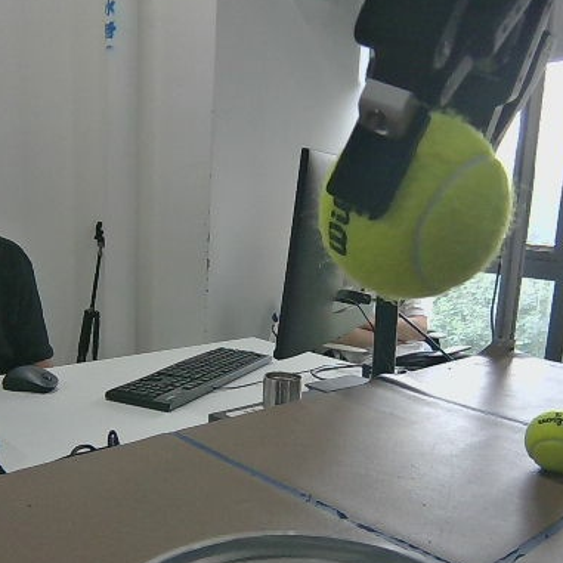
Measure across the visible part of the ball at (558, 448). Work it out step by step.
Real size ≈ 6.5 cm
Edge pixels: (558, 411), (558, 472)
Size in pixels = 472 - 411 = 61 px
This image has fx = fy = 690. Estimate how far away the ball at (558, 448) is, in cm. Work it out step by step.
Distance = focal length · real size / size in pixels = 690 · 6.5 / 61 = 73.5 cm
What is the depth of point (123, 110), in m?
2.353
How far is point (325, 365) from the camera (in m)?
1.544
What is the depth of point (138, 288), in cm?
251.7
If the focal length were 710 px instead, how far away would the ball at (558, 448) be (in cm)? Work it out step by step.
Distance = focal length · real size / size in pixels = 710 · 6.5 / 61 = 75.7 cm
